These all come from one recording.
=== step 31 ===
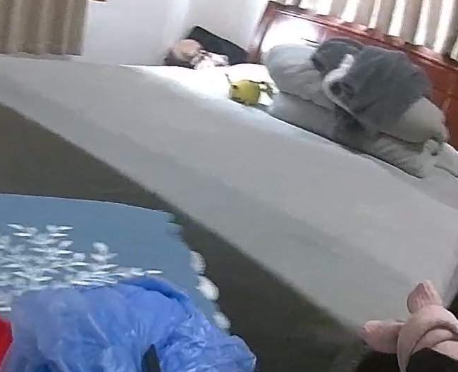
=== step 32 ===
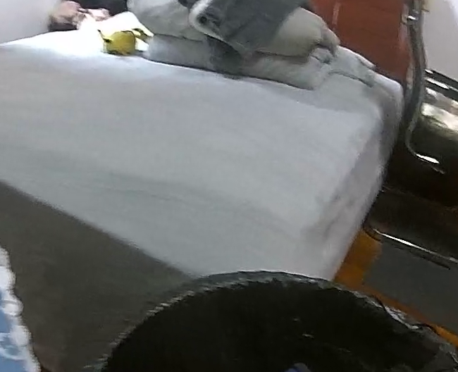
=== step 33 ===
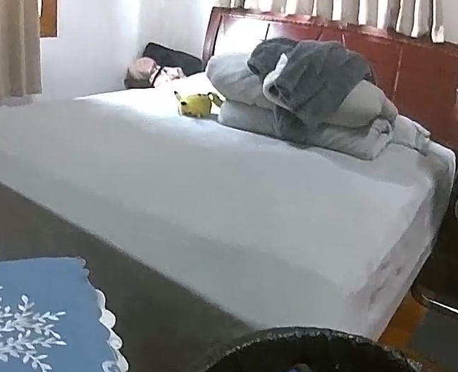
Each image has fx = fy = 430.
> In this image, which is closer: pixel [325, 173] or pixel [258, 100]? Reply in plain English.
Going with pixel [325, 173].
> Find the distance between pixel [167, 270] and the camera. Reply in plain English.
Depth: 732 millimeters.
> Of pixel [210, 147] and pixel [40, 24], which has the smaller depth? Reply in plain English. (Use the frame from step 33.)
That would be pixel [210, 147].
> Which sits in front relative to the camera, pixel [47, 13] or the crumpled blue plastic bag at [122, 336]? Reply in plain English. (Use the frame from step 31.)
The crumpled blue plastic bag at [122, 336], I think.
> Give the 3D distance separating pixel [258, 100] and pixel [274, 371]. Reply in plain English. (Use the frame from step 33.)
Straight line: 1402 millimeters.
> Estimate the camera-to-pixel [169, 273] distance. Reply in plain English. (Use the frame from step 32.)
Looks like 542 millimeters.
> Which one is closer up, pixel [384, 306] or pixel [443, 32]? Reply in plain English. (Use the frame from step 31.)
Should be pixel [384, 306].
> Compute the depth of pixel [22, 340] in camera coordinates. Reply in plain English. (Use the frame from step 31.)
100 millimeters or so.
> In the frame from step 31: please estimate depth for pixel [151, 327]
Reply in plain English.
Approximately 113 millimeters.
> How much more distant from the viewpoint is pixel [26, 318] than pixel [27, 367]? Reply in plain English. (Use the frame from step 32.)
My estimate is 462 millimeters.
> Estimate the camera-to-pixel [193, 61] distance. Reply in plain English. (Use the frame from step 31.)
Looks like 2868 millimeters.
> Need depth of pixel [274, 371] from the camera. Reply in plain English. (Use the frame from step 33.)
Roughly 450 millimeters from the viewpoint.
